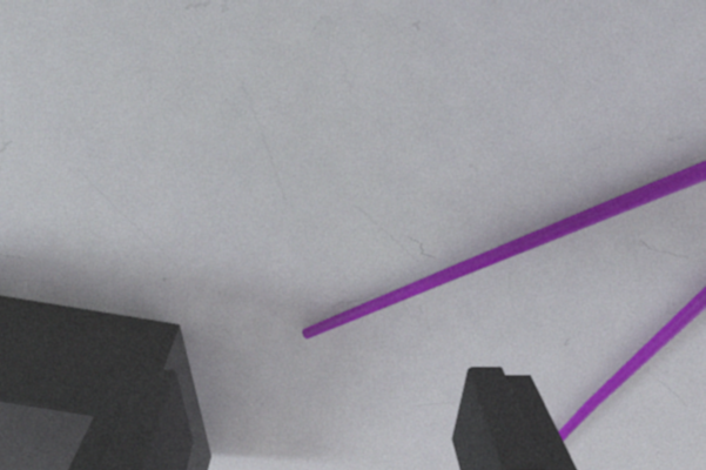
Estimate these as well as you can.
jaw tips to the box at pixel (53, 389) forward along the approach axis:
0.020 m.
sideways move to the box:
Left by 0.078 m.
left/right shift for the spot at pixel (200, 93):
Left by 0.023 m.
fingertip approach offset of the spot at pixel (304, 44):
0.013 m.
